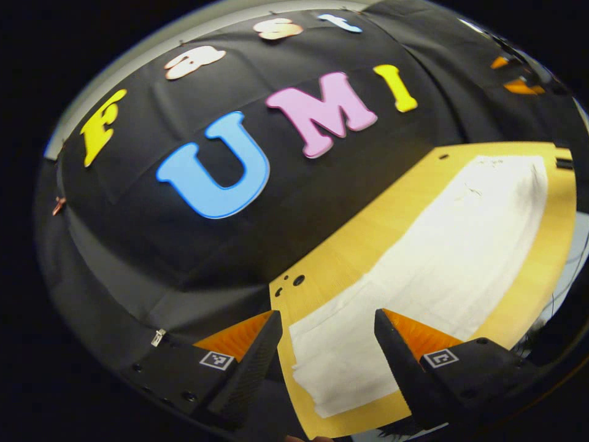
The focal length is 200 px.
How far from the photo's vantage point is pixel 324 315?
1.417ft

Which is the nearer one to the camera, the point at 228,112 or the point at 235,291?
the point at 228,112

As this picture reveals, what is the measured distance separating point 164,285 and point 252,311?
15.04 inches

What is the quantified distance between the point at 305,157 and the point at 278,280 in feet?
1.798

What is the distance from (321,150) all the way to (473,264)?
0.566m

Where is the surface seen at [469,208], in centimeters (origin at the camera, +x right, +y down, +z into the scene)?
(46.3, -4.3, 37.0)

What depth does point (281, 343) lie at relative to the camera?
427 mm

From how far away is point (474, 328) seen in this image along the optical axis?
0.509 ft

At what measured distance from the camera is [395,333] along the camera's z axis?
0.285ft

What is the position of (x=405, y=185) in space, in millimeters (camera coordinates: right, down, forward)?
(465, -179, 726)

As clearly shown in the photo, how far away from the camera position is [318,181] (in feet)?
2.166

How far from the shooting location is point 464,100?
462mm

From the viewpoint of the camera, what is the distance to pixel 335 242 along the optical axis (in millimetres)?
746

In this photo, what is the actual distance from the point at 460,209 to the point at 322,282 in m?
0.484

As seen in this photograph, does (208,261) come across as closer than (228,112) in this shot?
No

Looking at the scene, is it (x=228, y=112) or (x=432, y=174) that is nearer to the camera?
(x=228, y=112)

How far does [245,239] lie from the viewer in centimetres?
67.3

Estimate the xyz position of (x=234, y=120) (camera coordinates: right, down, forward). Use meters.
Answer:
(-0.203, -0.353, 0.520)

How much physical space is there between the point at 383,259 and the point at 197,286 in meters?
0.661

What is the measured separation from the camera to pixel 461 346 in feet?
0.157

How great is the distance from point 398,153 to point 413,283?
0.613m
